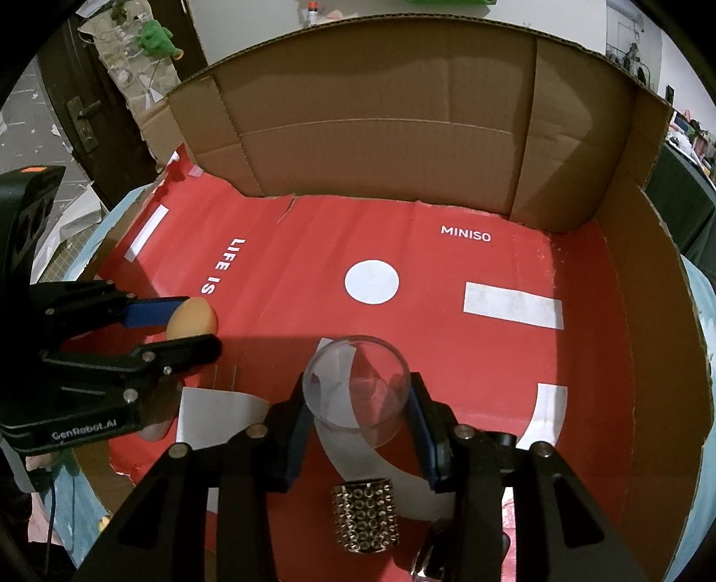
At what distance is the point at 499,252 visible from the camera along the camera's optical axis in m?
0.159

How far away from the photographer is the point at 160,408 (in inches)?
4.72

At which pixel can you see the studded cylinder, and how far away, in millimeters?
[365, 518], 80 millimeters

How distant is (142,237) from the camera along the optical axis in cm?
17.5

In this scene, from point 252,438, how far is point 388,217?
164 millimetres

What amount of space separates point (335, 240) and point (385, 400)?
0.114m

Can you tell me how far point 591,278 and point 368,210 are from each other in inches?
6.47

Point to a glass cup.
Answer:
(357, 390)

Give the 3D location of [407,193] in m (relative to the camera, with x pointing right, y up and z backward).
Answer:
(0.036, 0.085, -0.186)

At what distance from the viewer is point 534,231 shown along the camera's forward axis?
0.531 ft

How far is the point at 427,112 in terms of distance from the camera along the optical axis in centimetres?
12.8

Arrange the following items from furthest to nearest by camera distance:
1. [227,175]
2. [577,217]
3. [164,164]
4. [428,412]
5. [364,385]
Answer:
[227,175] > [164,164] > [577,217] > [364,385] > [428,412]

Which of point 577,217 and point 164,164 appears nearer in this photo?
point 577,217

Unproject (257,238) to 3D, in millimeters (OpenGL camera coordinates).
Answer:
(-80, 57, -200)

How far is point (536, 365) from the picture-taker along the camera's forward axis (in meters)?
0.121

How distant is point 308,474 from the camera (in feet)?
0.361

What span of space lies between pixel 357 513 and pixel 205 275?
0.619 ft

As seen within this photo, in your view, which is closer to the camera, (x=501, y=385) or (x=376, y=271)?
(x=501, y=385)

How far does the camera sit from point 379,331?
0.474 feet
